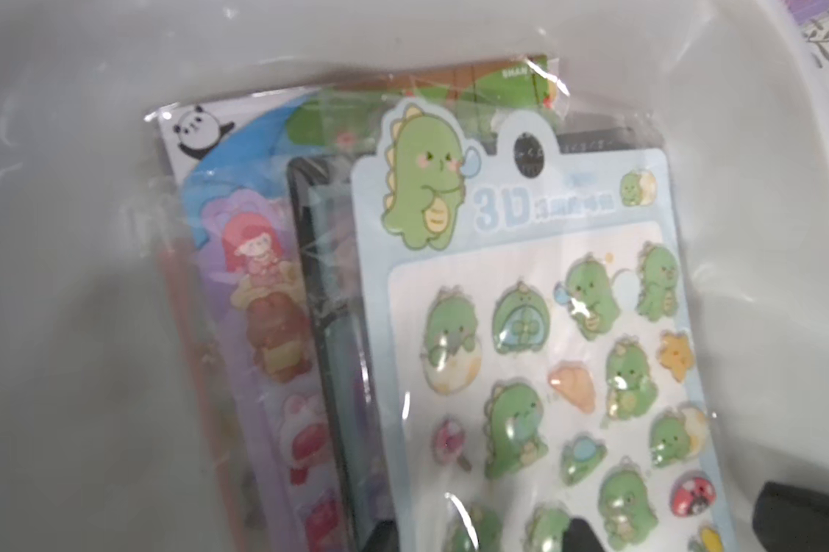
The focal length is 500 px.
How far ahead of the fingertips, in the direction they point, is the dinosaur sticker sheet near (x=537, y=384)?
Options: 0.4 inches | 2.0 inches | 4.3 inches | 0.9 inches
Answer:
0.9 inches
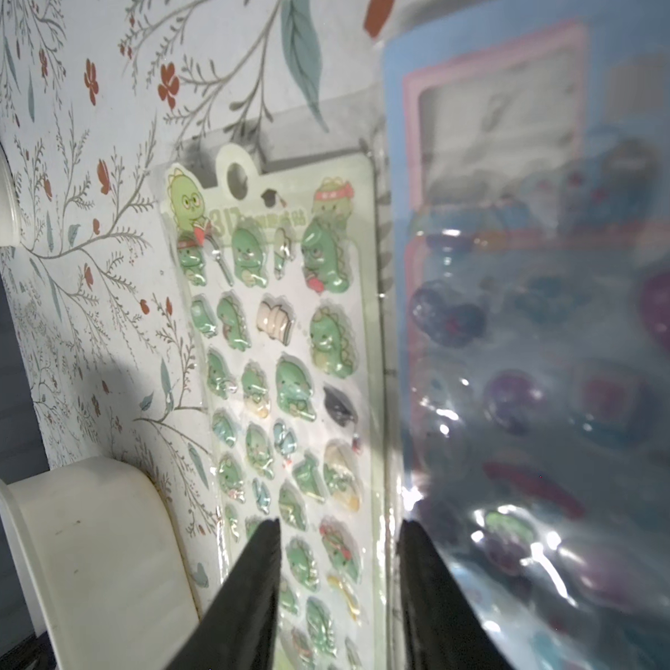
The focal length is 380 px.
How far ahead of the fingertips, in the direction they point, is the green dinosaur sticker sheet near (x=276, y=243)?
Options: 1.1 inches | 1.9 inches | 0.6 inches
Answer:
1.9 inches
